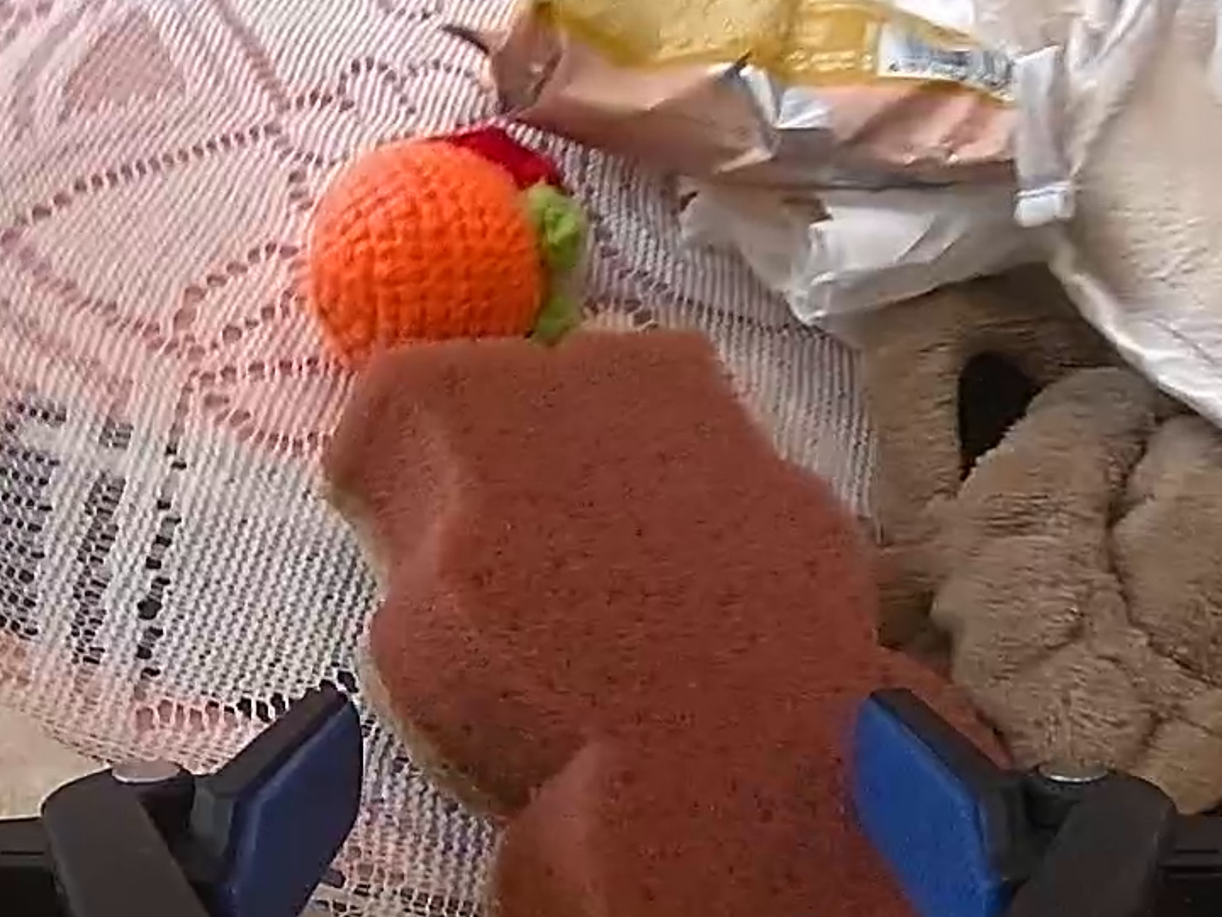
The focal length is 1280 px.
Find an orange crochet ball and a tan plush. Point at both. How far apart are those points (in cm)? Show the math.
Orange crochet ball: at (423, 267), depth ≈ 19.9 cm
Tan plush: at (1093, 571), depth ≈ 18.4 cm
Difference in the image plane ≈ 11.4 cm
Depth difference = 19.9 - 18.4 = 1.5 cm
Distance = sqrt(difference in the image plane^2 + depth difference^2) = sqrt(11.4^2 + 1.5^2) = 11.5 cm
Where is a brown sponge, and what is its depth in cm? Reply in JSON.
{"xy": [603, 571], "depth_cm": 15.1}
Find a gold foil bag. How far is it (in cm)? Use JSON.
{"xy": [773, 78], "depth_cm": 21.8}
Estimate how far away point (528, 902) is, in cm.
12.8
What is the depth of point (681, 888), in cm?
12.7
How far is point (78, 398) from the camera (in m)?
0.202
